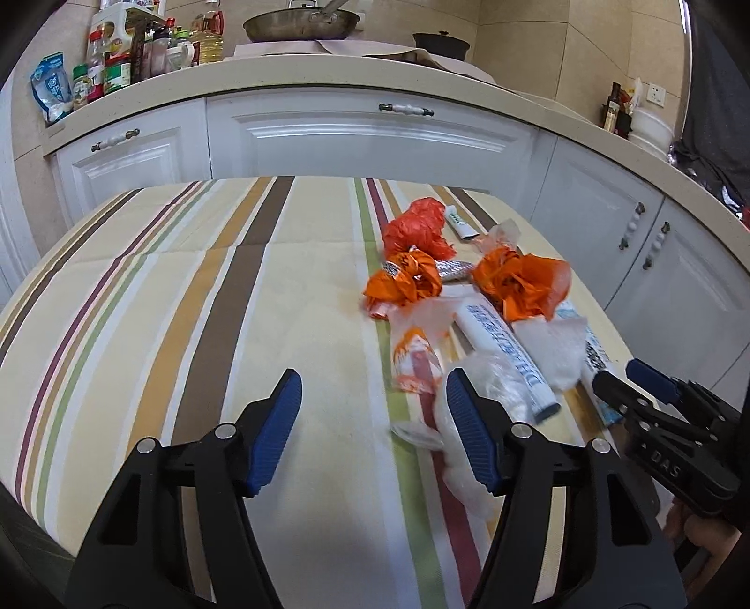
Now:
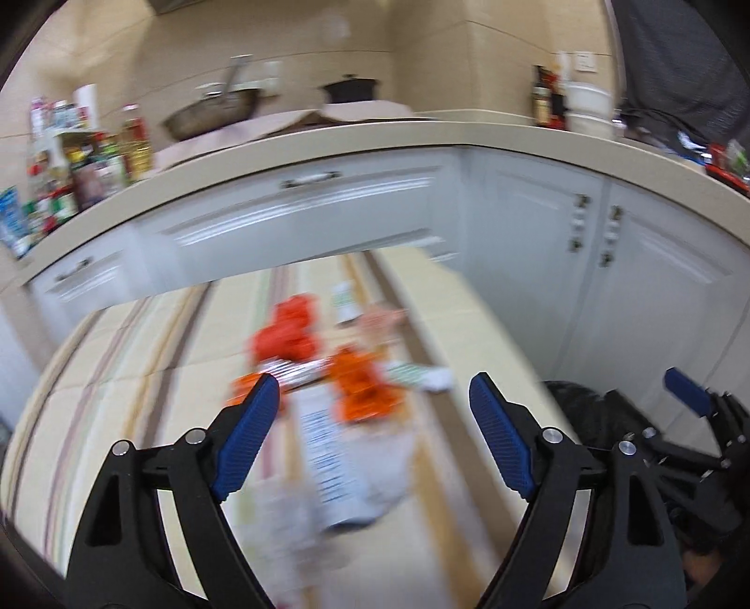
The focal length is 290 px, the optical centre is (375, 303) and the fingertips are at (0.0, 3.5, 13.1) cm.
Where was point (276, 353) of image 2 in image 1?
[415, 243]
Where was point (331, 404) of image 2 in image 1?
[485, 302]
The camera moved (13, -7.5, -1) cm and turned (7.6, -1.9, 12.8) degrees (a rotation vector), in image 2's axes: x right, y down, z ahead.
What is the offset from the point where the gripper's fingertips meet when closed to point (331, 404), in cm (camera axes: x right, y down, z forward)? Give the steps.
Same point in image 1: (485, 302)
Lens distortion: small
Without the rotation = (485, 302) rotated by (-7.6, 1.9, -12.8) degrees = (498, 315)
Disparity in x = 498 − 331 = 167 px
Pixels from centre = 498 − 375 = 123 px
Depth = (focal length × move right − pixels from centre × move ahead) ÷ disparity = (290 × 13 − 123 × (-1)) ÷ 167 = (3770 − (-123)) ÷ 167 = 3893 ÷ 167 = 23.3 cm
Right of the camera ≈ -3.8 cm
Down from the camera ≈ 8.6 cm
Offset = (right, down, depth) − fingertips = (-3.8, 8.6, 23.3) − (0.0, 3.5, 13.1) = (-3.8, 5.1, 10.2) cm
Between the fingers? no
